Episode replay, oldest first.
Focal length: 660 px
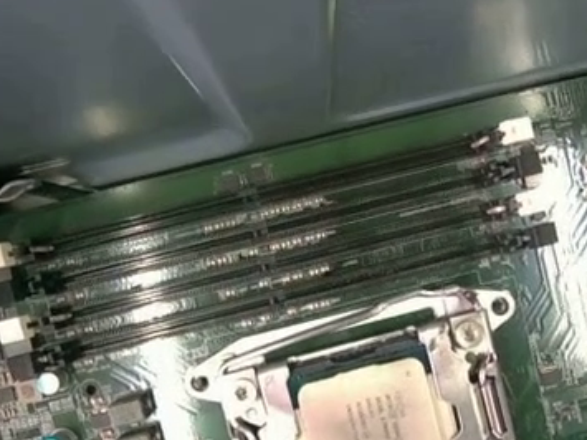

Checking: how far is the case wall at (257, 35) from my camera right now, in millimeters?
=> 111
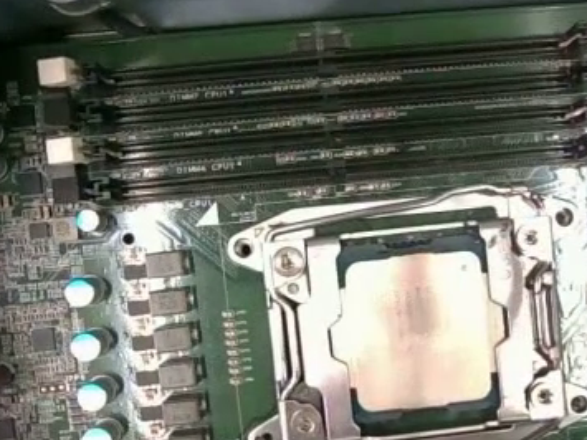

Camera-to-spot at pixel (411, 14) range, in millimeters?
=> 193
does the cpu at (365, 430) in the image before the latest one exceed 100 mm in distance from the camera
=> yep
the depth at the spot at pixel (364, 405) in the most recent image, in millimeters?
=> 183
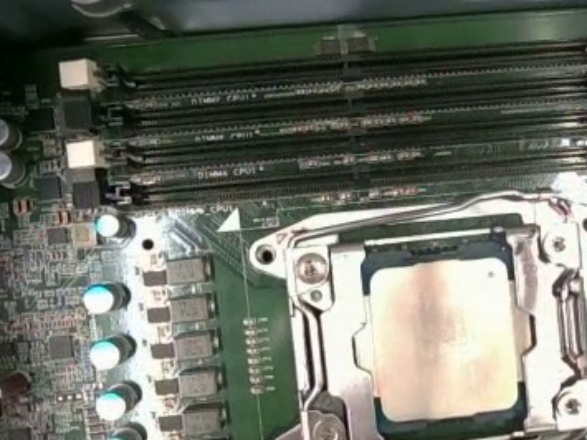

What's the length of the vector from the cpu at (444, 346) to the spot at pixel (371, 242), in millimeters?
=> 36
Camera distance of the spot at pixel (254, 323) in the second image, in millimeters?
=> 192
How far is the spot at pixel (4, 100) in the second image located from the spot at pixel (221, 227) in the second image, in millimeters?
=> 71
